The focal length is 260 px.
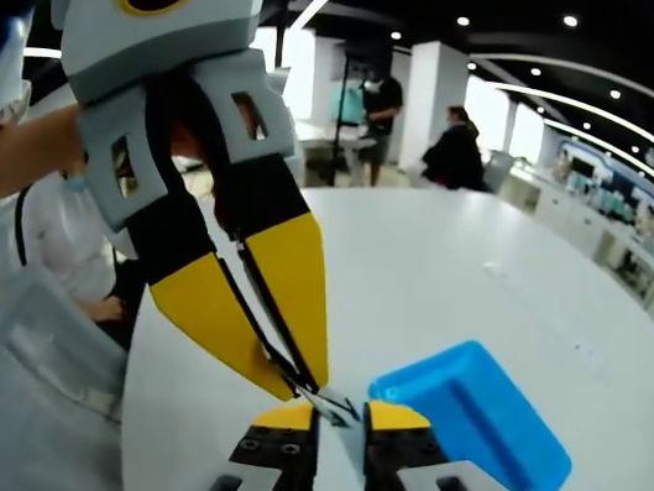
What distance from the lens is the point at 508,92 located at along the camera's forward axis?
3452mm

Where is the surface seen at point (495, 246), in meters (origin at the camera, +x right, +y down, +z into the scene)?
(0.391, -0.006, 0.523)

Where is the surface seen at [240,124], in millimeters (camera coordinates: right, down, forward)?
(-28, -40, 76)

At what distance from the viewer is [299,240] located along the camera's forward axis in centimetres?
7.2

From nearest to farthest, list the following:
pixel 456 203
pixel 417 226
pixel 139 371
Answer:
pixel 139 371 → pixel 417 226 → pixel 456 203

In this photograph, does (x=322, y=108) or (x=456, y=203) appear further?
(x=322, y=108)

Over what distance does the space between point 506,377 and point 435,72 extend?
12.442 ft

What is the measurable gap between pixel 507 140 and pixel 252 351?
5705 mm

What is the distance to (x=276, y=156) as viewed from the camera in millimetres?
77

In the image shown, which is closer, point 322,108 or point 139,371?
point 139,371

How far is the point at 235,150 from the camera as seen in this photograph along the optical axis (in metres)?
0.07

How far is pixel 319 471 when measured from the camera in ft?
0.49

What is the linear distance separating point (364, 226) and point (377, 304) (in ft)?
0.78

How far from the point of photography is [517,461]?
125 mm

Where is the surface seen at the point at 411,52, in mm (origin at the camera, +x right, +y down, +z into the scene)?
(1299, -3213, 3276)

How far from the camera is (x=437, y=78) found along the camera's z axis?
2.78 meters

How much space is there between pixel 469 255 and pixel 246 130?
506 mm

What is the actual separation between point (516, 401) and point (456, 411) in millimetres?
63

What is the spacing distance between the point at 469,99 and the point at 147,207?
4.87m

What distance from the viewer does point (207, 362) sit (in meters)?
0.23

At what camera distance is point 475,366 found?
20.3cm

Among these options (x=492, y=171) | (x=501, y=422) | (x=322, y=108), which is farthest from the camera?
(x=322, y=108)

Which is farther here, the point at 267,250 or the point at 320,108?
the point at 320,108
